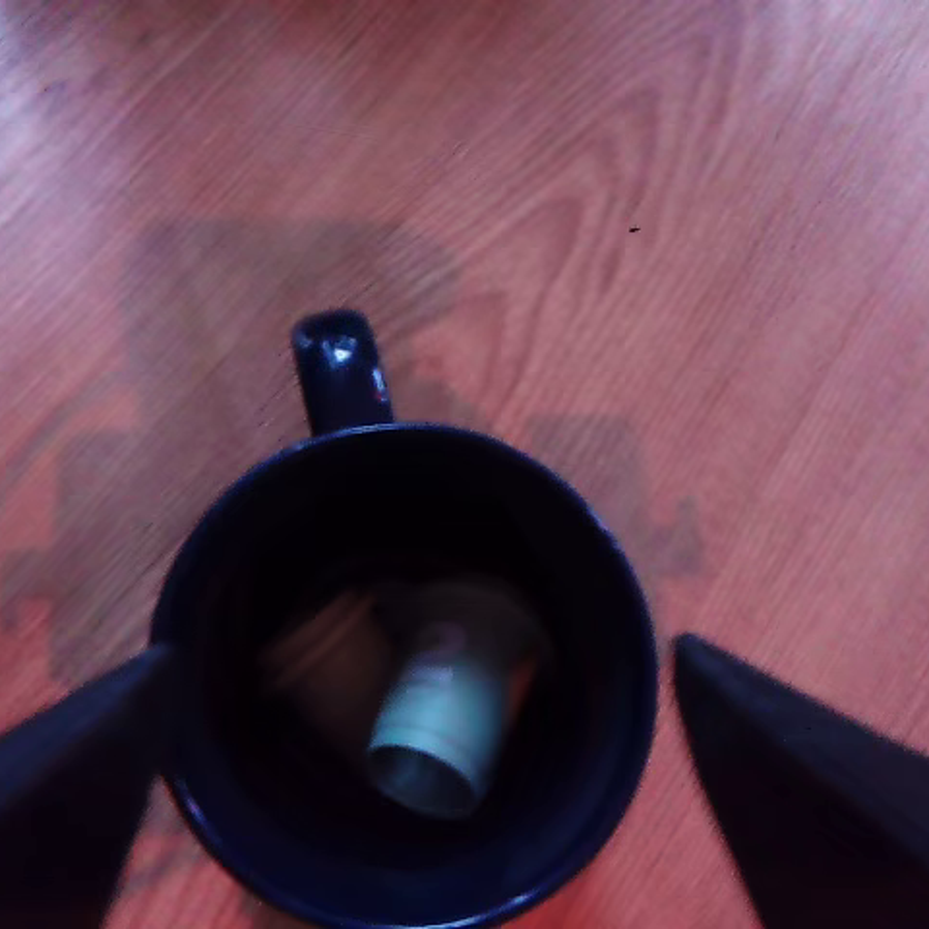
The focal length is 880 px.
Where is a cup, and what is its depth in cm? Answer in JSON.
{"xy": [380, 502], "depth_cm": 18.3}
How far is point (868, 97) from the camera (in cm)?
27.8
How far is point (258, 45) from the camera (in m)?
0.281
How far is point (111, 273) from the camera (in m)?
0.261
